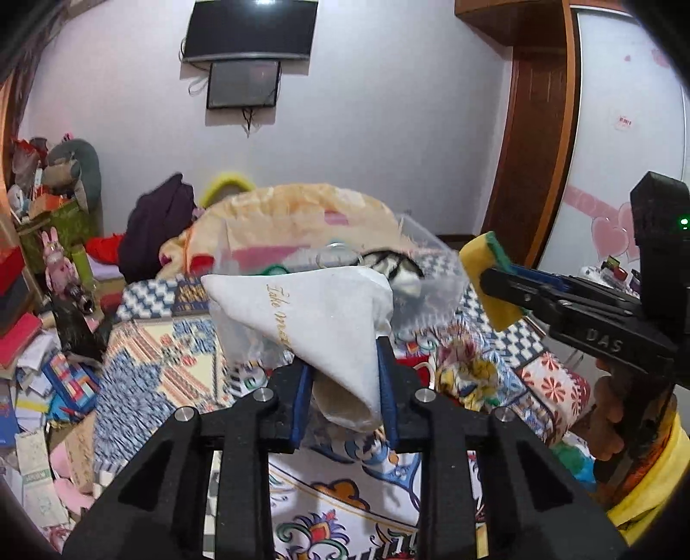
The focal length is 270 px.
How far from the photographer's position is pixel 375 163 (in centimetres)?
169.2

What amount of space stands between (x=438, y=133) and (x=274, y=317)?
2092 mm

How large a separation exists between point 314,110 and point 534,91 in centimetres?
181.8

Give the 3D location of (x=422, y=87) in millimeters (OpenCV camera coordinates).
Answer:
(548, -1358, 1462)

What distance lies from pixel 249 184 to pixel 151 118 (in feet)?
2.593

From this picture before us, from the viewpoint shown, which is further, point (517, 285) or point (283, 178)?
point (283, 178)

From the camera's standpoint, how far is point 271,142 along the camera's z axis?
54.64 inches

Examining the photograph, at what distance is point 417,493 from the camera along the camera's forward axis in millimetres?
139

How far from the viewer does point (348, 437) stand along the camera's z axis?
0.586 feet

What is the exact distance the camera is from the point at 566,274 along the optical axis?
101.2 centimetres

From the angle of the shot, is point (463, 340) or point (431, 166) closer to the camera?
point (463, 340)

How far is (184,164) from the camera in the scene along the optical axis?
49.11 inches

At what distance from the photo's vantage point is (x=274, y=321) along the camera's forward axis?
0.331 ft

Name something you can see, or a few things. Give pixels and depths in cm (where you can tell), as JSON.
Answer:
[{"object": "patterned bedspread", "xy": [173, 358], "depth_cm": 21.3}, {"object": "clear plastic bin", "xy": [431, 267]}, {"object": "white cloth pouch", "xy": [319, 328]}, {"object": "wardrobe", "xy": [625, 129]}]

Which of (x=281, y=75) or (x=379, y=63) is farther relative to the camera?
(x=379, y=63)

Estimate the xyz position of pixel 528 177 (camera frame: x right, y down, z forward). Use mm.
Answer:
(1488, -820, 1660)

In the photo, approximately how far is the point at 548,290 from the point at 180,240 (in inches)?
32.30

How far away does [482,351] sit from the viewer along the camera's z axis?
26.8cm
